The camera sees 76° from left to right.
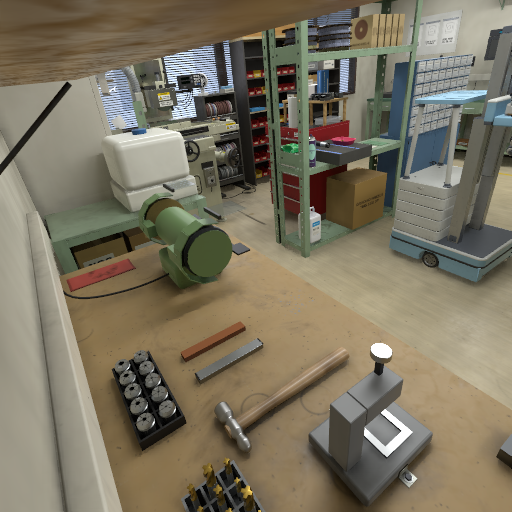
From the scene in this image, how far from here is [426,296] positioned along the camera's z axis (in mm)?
2154

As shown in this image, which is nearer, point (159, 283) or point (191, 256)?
point (191, 256)

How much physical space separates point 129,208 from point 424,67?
8.793ft

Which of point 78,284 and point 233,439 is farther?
point 78,284

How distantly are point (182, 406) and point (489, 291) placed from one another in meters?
2.245

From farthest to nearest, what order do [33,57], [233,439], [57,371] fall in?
[233,439]
[57,371]
[33,57]

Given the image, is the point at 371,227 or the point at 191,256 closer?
the point at 191,256

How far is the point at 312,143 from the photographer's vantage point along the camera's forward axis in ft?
7.685

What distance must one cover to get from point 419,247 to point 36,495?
2.584 meters

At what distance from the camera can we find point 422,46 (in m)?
5.041

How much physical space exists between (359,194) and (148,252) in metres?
2.059

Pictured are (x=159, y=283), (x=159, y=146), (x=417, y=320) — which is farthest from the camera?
(x=417, y=320)

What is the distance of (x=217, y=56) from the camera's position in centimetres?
398.4

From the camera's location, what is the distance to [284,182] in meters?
3.194

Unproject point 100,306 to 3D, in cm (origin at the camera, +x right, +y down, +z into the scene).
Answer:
(-47.7, 15.5, 99.5)

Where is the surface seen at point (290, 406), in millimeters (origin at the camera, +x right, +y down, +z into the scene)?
(68, 298, 643)

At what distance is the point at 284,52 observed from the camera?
2119 mm

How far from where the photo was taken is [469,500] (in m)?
0.482

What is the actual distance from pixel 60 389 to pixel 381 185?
2.960m

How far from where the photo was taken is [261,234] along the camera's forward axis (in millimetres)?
3197

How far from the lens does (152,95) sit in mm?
2989

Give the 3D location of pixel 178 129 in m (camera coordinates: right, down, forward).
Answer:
(-0.762, -1.244, 3.188)

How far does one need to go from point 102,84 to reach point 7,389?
2.195m
